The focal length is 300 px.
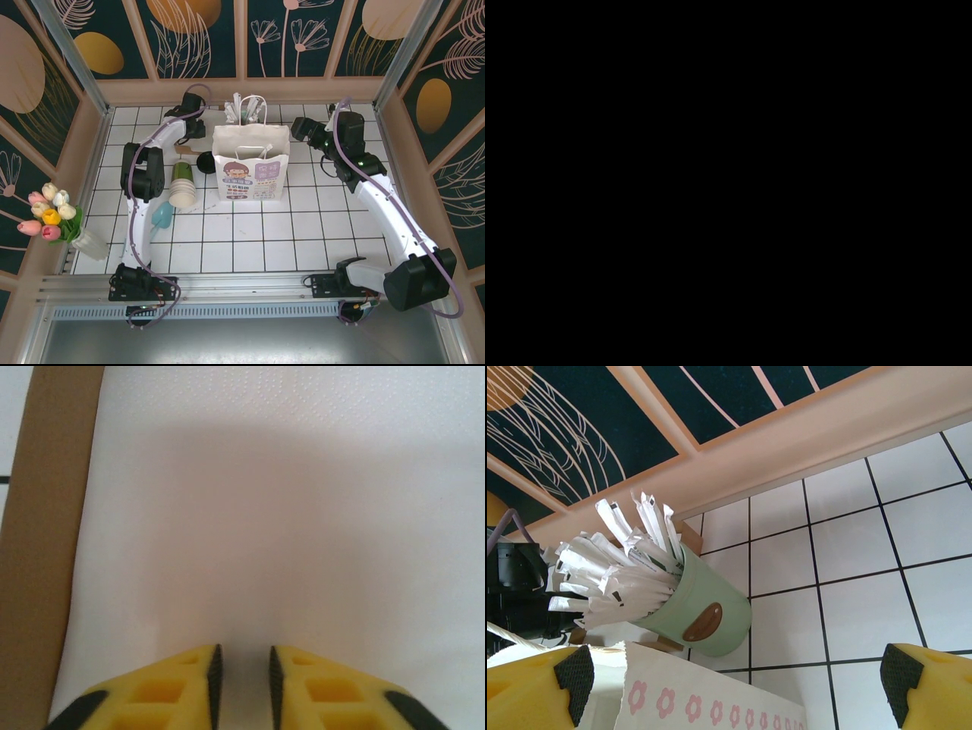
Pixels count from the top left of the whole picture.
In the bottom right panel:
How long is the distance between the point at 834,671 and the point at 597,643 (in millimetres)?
388

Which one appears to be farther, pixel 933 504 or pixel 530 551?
pixel 933 504

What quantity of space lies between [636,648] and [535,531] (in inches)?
29.45

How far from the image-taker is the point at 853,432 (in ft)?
1.538

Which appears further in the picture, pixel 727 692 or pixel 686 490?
pixel 686 490

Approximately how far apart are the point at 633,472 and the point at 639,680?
49.2 cm

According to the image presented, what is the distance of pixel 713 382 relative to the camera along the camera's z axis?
41.6cm

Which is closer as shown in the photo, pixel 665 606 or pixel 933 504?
pixel 665 606

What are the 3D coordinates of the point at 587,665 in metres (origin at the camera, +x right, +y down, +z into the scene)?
(-0.044, 0.035, 0.092)

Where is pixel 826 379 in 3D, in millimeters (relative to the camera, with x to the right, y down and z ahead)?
(134, -234, 406)

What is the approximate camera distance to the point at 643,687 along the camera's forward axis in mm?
139

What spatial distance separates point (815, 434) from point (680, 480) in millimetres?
256

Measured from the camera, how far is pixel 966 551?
12.95 inches

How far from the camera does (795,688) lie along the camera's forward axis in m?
0.347

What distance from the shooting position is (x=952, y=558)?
33.2 centimetres

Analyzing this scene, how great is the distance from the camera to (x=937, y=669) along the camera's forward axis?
0.233 ft

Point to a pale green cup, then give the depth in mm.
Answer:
(703, 609), 336 mm

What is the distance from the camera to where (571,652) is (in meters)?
0.085
